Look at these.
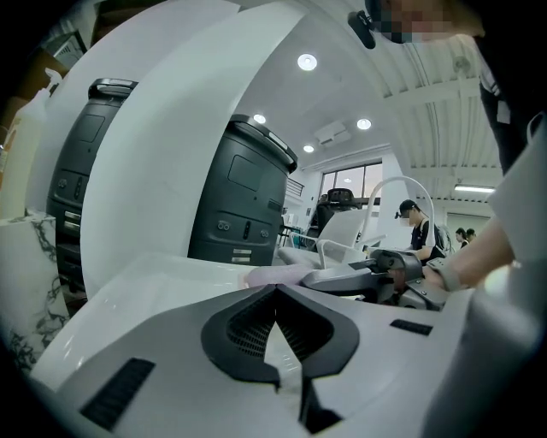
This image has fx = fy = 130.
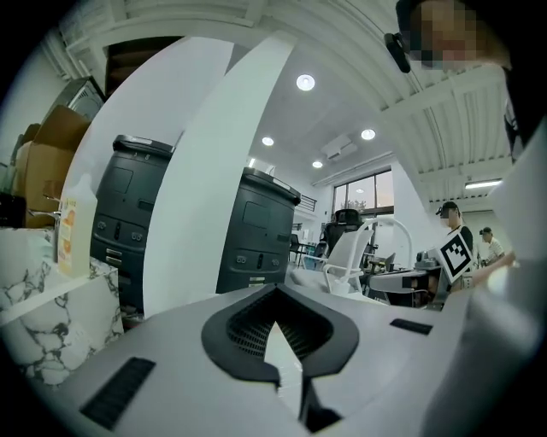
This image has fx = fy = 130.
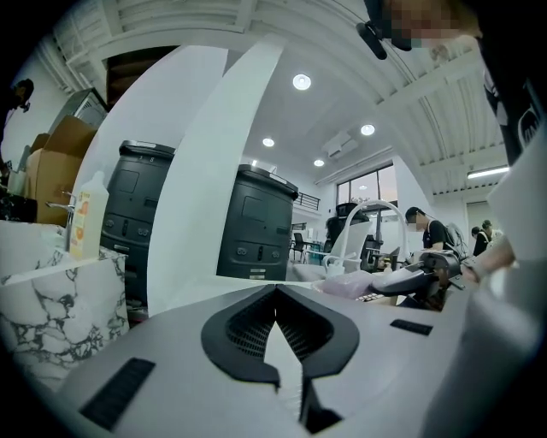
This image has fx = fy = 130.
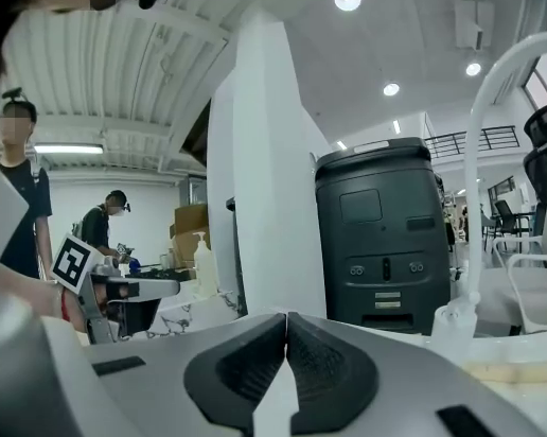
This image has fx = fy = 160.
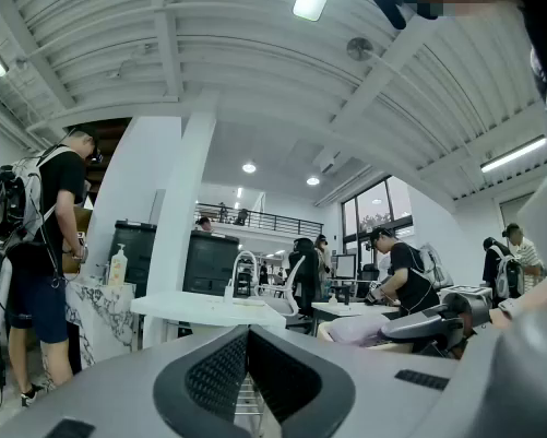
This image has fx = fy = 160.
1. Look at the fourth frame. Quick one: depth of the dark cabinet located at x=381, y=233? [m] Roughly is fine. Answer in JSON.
{"value_m": 0.5}
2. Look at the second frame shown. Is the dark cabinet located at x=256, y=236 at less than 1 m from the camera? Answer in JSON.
{"value": true}
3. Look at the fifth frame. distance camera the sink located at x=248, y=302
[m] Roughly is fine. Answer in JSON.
{"value_m": 1.0}
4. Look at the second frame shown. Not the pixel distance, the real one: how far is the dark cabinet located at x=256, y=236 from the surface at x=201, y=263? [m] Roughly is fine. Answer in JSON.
{"value_m": 0.4}
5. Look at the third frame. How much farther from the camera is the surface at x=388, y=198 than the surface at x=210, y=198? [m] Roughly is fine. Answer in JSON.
{"value_m": 3.7}
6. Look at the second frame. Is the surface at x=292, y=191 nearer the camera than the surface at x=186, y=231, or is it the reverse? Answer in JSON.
{"value": "surface at x=186, y=231"}
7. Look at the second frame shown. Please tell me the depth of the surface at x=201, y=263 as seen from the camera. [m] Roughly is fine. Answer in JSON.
{"value_m": 0.3}
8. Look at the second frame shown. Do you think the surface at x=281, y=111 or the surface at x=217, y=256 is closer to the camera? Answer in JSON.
{"value": "surface at x=217, y=256"}
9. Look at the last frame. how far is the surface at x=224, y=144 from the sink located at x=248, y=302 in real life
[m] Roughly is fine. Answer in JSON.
{"value_m": 5.2}
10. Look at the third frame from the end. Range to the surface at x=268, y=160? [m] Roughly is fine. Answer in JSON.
{"value_m": 5.8}
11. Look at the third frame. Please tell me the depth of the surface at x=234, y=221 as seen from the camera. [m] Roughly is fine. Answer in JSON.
{"value_m": 0.7}
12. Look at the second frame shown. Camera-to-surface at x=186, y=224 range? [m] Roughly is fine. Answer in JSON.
{"value_m": 0.3}
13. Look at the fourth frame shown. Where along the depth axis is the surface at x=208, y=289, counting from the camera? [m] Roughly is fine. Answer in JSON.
{"value_m": 0.6}
